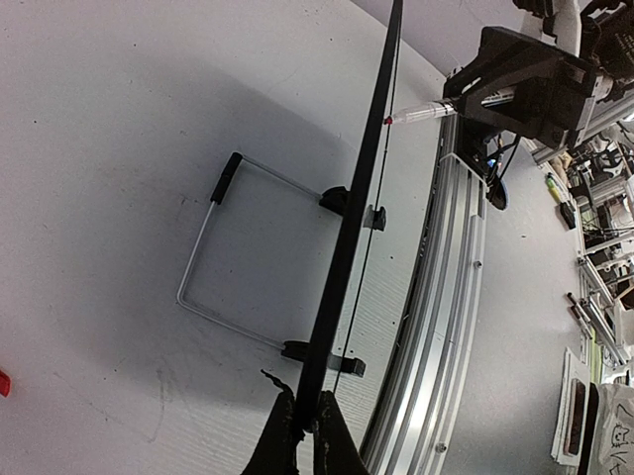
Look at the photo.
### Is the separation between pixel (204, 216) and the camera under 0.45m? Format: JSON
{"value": true}

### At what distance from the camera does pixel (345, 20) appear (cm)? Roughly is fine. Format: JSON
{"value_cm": 53}

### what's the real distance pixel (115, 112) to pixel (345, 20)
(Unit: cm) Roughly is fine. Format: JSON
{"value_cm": 45}

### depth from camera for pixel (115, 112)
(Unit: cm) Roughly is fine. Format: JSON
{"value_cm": 28}

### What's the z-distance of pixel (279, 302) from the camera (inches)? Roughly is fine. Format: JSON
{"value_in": 11}

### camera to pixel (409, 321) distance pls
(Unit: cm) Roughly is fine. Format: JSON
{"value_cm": 35}

